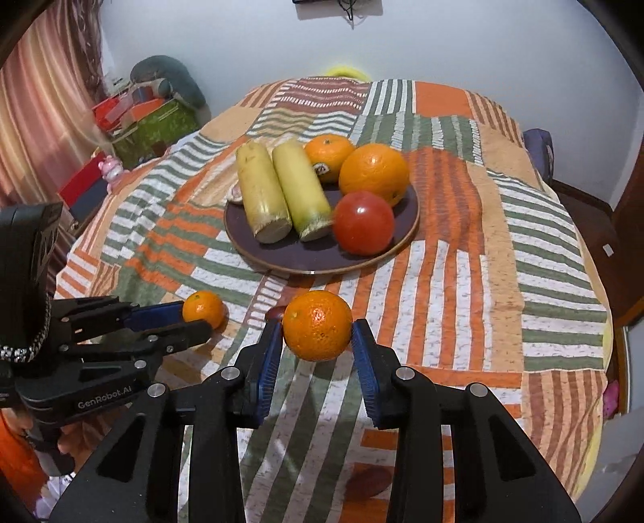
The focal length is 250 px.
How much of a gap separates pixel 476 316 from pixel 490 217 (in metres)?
0.119

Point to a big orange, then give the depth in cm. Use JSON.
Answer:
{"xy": [374, 173], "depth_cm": 18.9}

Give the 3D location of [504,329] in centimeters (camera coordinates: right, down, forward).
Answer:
(14.7, 4.9, 14.8)

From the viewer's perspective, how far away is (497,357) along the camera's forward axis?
137 mm

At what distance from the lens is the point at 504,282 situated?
0.555 ft

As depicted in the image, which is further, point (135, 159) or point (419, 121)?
point (135, 159)

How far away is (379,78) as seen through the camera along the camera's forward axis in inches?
37.67

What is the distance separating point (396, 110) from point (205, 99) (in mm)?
1438

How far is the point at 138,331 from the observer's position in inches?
5.88

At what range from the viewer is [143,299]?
20.0 centimetres

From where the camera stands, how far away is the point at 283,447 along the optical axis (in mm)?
122

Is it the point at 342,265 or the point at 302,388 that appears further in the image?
the point at 342,265

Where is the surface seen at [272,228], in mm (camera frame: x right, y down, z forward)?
(-35, -31, 200)

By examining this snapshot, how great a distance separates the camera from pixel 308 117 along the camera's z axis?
40.1 cm

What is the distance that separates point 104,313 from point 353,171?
0.227 metres

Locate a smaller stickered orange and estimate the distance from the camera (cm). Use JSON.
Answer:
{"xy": [328, 157], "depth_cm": 23.7}

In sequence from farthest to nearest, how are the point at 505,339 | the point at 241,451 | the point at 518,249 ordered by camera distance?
the point at 518,249 > the point at 505,339 > the point at 241,451

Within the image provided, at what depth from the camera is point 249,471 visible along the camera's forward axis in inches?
4.35

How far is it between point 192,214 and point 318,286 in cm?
18.4

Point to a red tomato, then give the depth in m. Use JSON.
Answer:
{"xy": [363, 223], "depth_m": 0.171}
